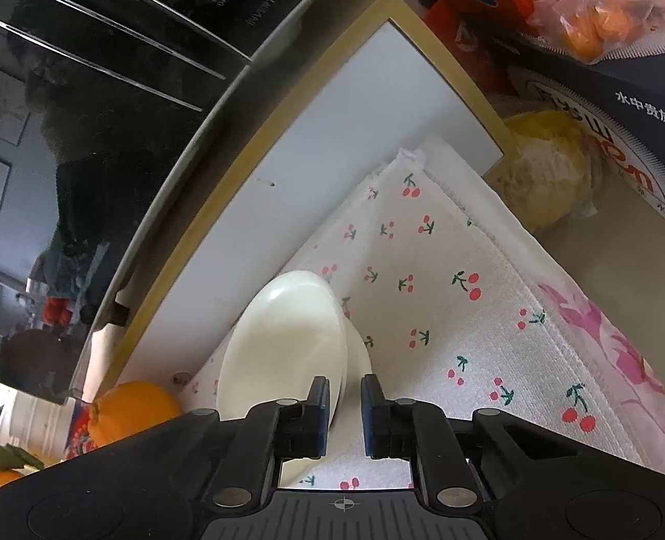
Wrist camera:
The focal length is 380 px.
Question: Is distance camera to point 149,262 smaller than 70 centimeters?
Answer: yes

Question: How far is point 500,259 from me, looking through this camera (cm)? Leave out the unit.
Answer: 15.9

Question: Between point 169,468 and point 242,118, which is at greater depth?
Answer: point 242,118

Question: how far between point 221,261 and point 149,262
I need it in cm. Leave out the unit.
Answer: 7.9

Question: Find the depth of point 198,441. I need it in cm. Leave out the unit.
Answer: 7.1

